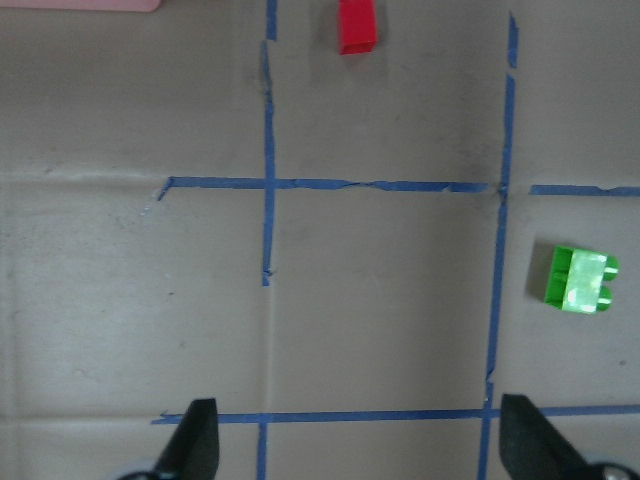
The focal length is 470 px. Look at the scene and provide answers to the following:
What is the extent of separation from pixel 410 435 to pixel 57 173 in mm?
443

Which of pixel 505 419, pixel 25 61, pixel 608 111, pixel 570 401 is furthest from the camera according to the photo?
pixel 570 401

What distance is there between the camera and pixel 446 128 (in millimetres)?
464

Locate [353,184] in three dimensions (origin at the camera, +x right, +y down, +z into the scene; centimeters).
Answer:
(3.1, -5.5, 46.3)

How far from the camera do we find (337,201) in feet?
1.519

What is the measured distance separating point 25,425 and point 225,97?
0.382m

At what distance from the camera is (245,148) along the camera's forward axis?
17.71 inches

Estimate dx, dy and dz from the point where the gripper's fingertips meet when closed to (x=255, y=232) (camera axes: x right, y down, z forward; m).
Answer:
(-0.078, -0.065, 0.300)

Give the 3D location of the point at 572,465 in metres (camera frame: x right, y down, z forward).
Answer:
(0.059, 0.053, 0.109)

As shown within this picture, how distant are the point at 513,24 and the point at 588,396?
15.87 inches

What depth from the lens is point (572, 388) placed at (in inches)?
19.99

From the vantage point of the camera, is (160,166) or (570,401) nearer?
(160,166)

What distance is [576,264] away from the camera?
458mm

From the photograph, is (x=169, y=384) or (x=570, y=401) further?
(x=570, y=401)

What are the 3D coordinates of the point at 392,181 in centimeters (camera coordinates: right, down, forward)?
(7.0, -5.9, 46.6)

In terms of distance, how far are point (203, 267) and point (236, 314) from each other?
0.057m

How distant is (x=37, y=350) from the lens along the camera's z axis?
45.5 centimetres

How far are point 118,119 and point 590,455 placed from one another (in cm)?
61.3

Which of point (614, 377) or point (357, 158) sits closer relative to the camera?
point (357, 158)

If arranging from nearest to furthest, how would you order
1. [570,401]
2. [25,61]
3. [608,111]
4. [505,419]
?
1. [505,419]
2. [25,61]
3. [608,111]
4. [570,401]

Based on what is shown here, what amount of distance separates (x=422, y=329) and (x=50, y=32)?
18.01 inches

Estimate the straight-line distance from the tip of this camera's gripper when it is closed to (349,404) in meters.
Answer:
0.348

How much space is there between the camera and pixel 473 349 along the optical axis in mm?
493

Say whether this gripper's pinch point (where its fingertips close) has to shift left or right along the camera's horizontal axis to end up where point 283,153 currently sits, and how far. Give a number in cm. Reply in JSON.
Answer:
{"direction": "left", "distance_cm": 4.9}

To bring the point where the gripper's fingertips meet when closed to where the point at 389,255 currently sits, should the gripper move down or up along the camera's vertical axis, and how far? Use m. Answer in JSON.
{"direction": "up", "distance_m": 0.042}

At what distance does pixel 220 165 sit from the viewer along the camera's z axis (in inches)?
17.70

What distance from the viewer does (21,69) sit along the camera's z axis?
0.425 metres
